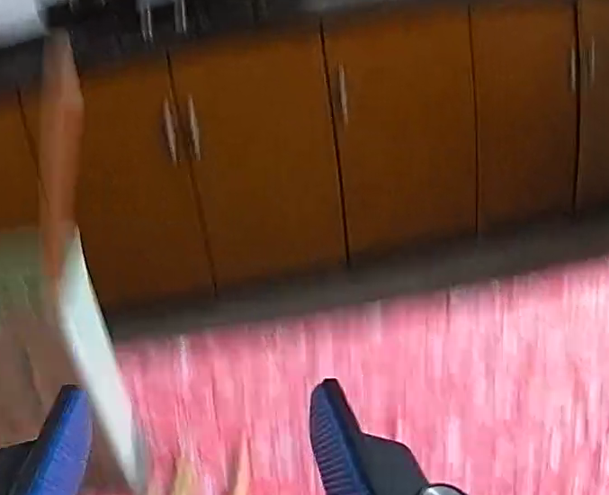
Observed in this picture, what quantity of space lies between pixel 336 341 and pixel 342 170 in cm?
105.7

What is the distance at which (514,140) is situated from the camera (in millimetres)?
1495

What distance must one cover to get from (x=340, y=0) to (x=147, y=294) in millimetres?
957

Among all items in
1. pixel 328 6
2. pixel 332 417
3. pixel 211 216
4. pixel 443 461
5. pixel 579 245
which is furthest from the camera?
pixel 579 245

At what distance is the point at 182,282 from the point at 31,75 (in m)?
0.672

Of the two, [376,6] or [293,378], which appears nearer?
[293,378]

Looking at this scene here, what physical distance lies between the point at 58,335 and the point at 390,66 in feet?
4.110

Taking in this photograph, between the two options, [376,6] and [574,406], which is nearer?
[574,406]

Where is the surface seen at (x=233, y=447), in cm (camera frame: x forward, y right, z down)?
(32.0, -4.0, 12.1)

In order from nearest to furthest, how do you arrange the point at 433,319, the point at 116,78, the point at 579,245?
1. the point at 433,319
2. the point at 116,78
3. the point at 579,245

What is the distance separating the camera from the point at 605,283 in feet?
1.414

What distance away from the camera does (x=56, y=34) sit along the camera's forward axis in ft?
4.979

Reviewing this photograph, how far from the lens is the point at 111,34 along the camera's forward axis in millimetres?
1343

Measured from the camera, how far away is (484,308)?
1.385 feet

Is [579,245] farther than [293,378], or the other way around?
[579,245]

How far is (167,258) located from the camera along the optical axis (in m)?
1.429

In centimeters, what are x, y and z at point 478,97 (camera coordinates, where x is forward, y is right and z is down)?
(141.3, 47.8, -39.6)

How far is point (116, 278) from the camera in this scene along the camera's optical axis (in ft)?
4.658

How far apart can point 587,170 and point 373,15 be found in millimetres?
861

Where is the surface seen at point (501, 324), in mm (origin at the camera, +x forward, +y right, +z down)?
(402, 151, 57)

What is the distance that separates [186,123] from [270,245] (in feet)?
1.299

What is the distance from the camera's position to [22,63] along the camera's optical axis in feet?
4.588

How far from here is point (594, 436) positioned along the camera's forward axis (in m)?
0.294
